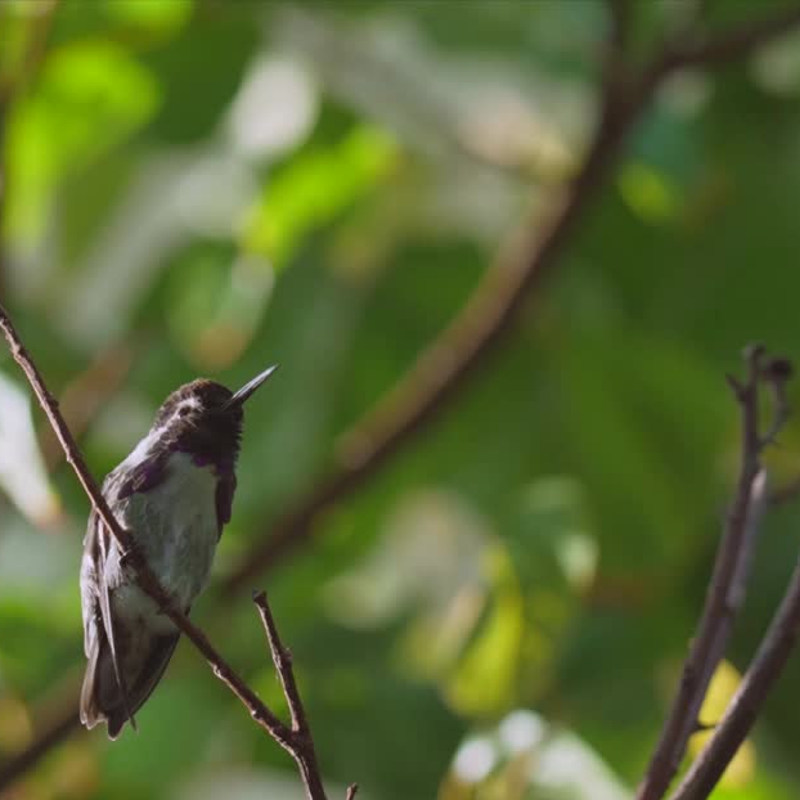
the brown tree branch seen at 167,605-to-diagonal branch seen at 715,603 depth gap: 0.10 meters.
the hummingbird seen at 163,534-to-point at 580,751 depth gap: 0.35 meters.
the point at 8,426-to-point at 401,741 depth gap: 0.14 meters.
